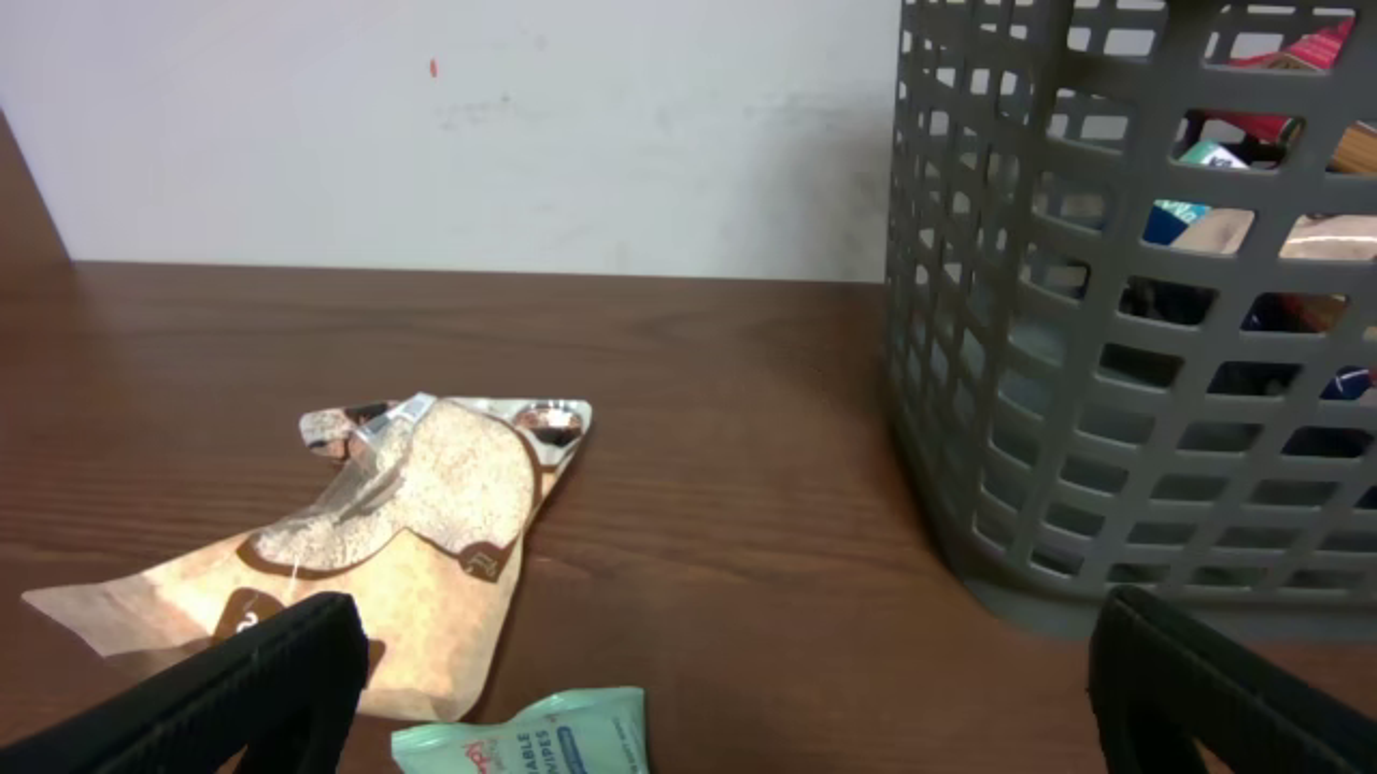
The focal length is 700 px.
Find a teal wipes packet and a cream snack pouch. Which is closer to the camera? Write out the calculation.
Teal wipes packet: at (575, 734), depth ≈ 22.6 cm
Cream snack pouch: at (403, 538), depth ≈ 30.9 cm
Depths: 22.6 < 30.9
Closer: teal wipes packet
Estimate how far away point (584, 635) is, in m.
0.297
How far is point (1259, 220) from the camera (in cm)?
17.7
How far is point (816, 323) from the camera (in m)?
0.549
